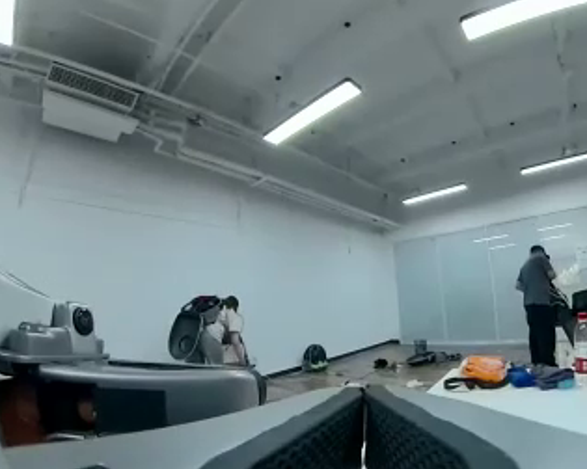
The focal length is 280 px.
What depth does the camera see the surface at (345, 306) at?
17.6 feet
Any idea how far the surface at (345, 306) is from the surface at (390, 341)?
5.8 feet
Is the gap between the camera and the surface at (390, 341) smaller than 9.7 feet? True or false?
false
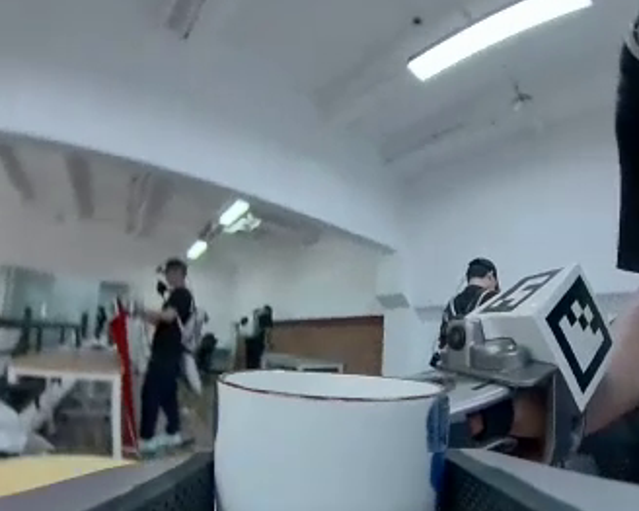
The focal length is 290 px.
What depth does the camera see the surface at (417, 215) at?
11.3 feet
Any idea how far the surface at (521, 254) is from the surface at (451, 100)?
5.7 feet
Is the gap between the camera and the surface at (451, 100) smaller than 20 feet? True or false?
true
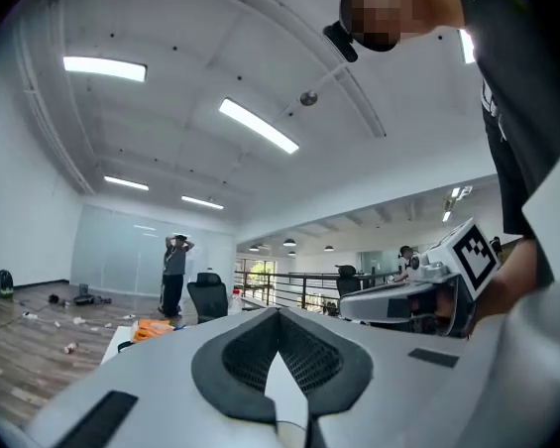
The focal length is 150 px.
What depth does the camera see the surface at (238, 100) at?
7.3 feet
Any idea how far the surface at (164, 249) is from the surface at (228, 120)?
14.1 feet
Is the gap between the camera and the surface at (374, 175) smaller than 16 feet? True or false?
true
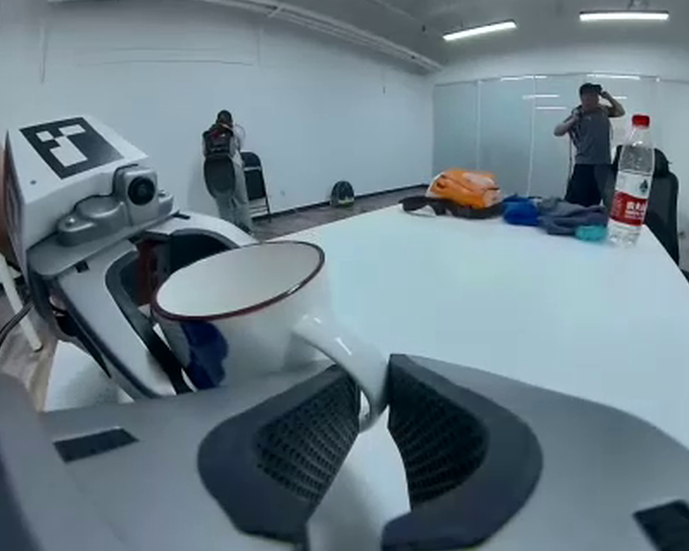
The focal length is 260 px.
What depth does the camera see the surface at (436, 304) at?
0.9 feet
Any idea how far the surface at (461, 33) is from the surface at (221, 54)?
12.4 feet
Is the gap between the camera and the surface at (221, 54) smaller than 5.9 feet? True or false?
false
